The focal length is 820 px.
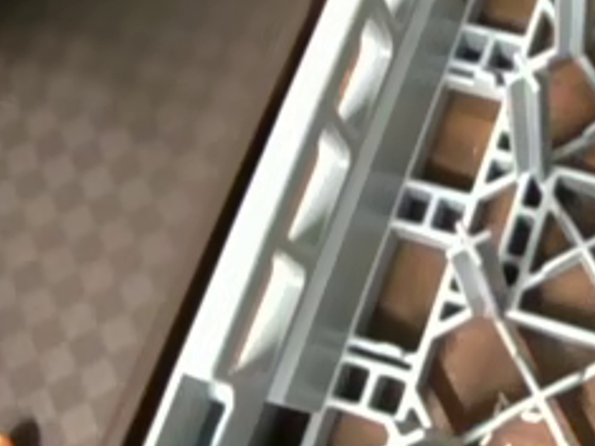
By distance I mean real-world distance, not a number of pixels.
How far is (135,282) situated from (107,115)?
7.4cm

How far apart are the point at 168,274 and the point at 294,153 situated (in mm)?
124

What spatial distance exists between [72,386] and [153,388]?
0.032 metres

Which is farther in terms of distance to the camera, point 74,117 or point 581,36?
point 74,117

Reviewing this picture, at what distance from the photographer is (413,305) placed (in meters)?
0.298

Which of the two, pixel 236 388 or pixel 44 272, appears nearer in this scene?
pixel 236 388

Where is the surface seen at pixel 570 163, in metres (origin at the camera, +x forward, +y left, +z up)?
(0.290, -0.100, 0.022)

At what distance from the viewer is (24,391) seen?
13.26 inches

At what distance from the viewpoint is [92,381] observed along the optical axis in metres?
0.330

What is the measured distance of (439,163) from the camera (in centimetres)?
31.0

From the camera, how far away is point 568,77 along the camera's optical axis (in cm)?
30.3

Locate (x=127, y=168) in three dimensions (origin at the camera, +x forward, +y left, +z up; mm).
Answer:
(354, 65, 22)

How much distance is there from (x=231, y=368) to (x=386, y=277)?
9.2cm

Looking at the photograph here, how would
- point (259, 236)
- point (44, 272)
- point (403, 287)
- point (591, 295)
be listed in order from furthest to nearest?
point (44, 272) → point (403, 287) → point (591, 295) → point (259, 236)

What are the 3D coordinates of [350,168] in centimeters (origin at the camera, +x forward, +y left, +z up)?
(26.0, -1.7, 1.7)

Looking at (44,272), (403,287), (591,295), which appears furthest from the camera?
(44,272)

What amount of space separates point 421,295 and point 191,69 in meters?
0.139

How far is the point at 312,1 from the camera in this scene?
13.87 inches

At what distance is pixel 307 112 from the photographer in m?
0.229

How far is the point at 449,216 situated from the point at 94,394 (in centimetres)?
14.6

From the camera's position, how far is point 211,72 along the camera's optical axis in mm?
356

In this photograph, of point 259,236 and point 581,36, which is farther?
point 581,36

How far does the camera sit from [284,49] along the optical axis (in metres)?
0.349
